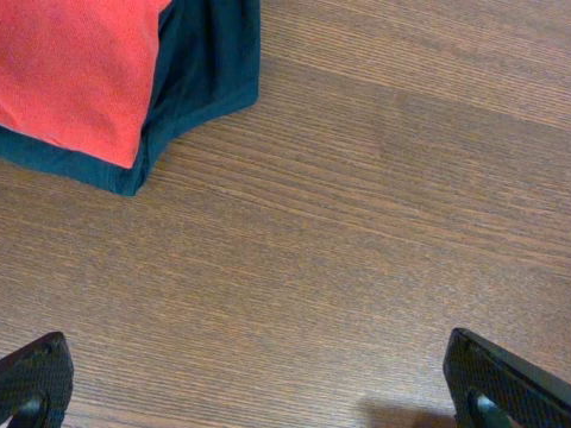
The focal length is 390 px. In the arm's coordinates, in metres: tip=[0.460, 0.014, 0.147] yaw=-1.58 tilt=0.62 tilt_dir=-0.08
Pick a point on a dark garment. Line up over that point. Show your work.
Dark garment: at (208, 55)
Going straight down, the gripper lands at: (247, 304)
Error right in the image ≈ -0.028 m
Error up in the image ≈ 0.161 m
Image right, in the arm's axes = (cos(yaw), sin(yaw)) = (cos(-1.58), sin(-1.58)) = (-0.009, -1.000)
Image up, in the arm's axes = (-sin(yaw), cos(yaw)) = (1.000, -0.009)
Move = error right × image right + error up × image up = -0.028 × (-0.009, -1.000) + 0.161 × (1.000, -0.009) = (0.161, 0.027) m
New position = tip + move = (0.460, 0.014) + (0.161, 0.027) = (0.621, 0.041) m
Length of the move = √(0.161² + 0.027²) = 0.163 m
Lined up before moving (within 0.02 m)? 0.163 ≥ 0.02, so no
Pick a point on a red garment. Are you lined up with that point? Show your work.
Red garment: at (39, 63)
Going straight down, the gripper lands at: (247, 304)
Error right in the image ≈ -0.090 m
Error up in the image ≈ 0.105 m
Image right, in the arm's axes = (cos(yaw), sin(yaw)) = (cos(-1.58), sin(-1.58)) = (-0.009, -1.000)
Image up, in the arm's axes = (-sin(yaw), cos(yaw)) = (1.000, -0.009)
Move = error right × image right + error up × image up = -0.090 × (-0.009, -1.000) + 0.105 × (1.000, -0.009) = (0.106, 0.089) m
New position = tip + move = (0.460, 0.014) + (0.106, 0.089) = (0.566, 0.103) m
Length of the move = √(0.106² + 0.089²) = 0.138 m
Lined up (within 0.02 m)? 0.138 ≥ 0.02, so no
